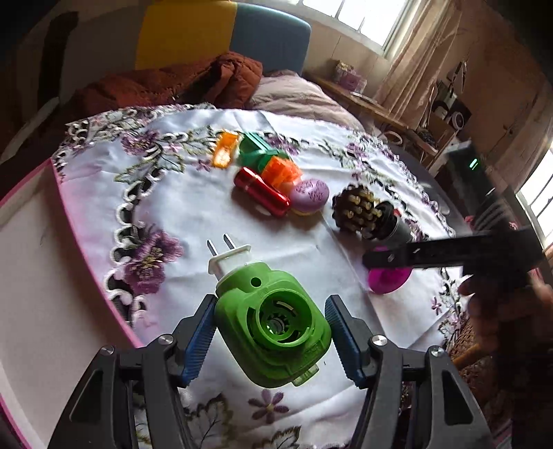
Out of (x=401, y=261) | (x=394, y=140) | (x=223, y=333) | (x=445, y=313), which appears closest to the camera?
(x=223, y=333)

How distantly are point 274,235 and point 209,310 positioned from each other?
0.426ft

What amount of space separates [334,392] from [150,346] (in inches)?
5.78

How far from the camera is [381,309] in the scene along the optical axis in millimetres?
199

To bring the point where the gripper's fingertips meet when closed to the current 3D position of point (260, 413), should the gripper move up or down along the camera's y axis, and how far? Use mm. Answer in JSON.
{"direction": "down", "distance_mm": 87}

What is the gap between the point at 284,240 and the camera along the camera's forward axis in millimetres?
217

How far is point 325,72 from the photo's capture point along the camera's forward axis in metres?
1.033

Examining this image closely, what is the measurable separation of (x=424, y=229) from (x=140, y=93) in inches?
31.76

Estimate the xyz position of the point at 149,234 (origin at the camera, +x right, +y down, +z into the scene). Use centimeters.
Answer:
(-11.2, -0.6, 17.2)

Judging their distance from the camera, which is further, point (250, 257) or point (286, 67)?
point (286, 67)

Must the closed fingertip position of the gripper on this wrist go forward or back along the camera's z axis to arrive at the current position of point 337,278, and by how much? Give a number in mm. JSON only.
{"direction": "forward", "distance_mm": 77}

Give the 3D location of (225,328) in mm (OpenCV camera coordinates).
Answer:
(-22, 42, 95)

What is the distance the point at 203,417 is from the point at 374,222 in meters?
0.260

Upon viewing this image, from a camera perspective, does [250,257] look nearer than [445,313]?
Yes

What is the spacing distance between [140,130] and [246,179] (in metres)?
0.229

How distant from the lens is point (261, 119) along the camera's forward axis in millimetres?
374

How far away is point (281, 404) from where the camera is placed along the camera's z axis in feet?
0.401

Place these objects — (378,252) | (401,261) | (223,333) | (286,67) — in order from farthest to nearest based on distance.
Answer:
(286,67) → (378,252) → (401,261) → (223,333)

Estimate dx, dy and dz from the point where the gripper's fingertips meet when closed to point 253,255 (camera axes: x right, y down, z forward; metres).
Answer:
(-0.016, -0.022, 0.065)

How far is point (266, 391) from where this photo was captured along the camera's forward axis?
0.126 meters

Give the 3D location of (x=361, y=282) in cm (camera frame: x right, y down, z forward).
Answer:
(9.7, 4.4, 21.4)

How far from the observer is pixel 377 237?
243mm

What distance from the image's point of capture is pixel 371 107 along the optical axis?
33.70 inches

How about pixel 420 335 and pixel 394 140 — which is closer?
pixel 420 335

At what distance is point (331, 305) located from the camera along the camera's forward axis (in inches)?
4.12

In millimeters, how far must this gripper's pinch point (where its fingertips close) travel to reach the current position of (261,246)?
80

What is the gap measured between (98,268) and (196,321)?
0.131m
